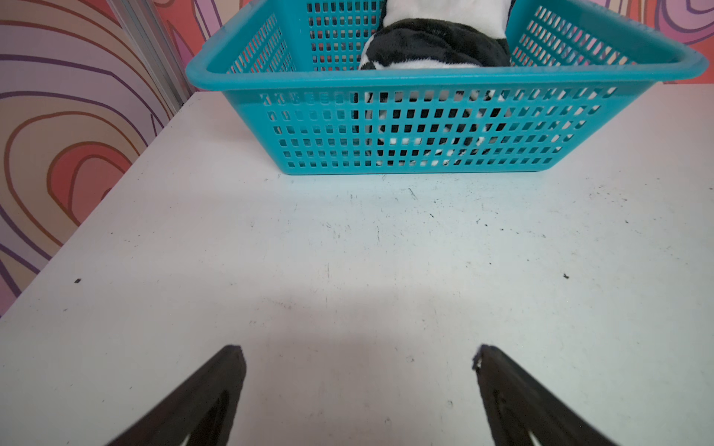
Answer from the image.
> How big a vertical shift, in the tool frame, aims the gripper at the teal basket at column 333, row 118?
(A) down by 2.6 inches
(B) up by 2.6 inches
(B) up by 2.6 inches
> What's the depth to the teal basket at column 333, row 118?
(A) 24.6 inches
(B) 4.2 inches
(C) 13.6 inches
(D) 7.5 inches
(D) 7.5 inches
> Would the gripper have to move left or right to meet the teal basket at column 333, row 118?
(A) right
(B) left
(B) left
